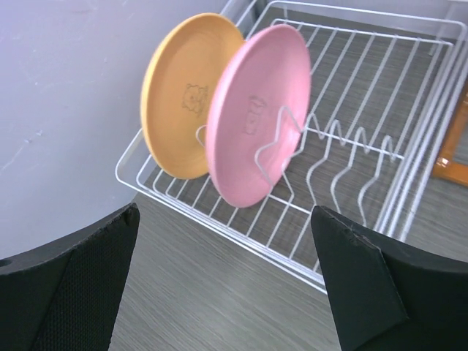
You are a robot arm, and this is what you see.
### Pushing it toward the image centre, which direction does the white dish rack at pixel column 387, row 85 go: left or right?
left

### Sliding the white dish rack at pixel column 387, row 85 straight sideways out of the frame, which way is the longer trip, right or left?
left

